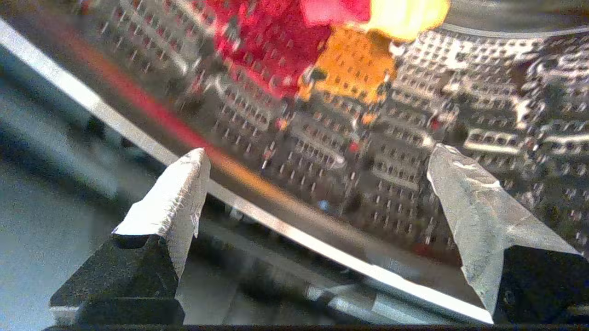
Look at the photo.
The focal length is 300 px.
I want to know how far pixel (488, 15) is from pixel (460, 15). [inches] They're about 1.3 in apart.
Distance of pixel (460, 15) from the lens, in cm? Maybe 36.9 cm.
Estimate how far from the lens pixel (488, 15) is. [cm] The depth is 36.4 cm.
